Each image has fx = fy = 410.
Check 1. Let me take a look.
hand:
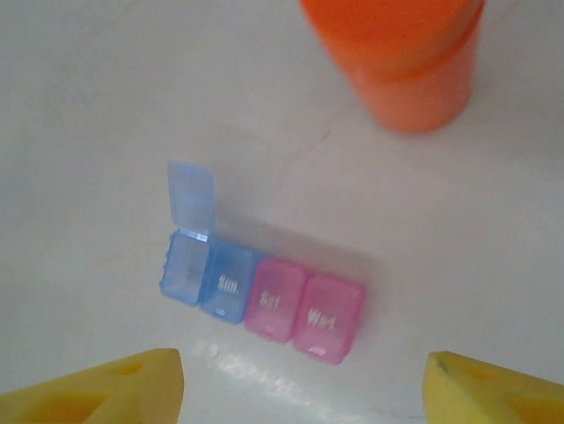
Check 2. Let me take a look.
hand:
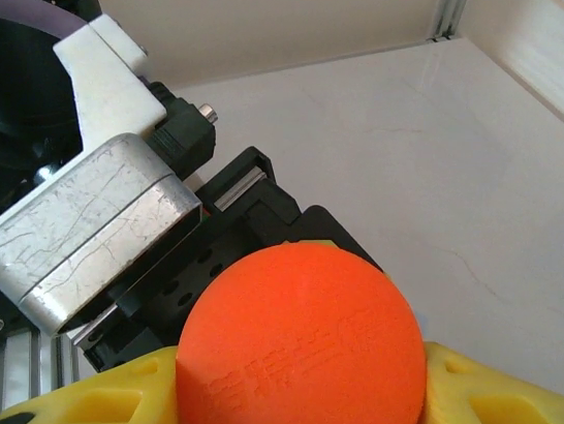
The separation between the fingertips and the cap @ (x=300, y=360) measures 2.3 centimeters.
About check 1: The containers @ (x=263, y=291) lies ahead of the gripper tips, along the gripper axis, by 10.4 centimeters.
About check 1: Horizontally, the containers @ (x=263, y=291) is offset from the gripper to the left.
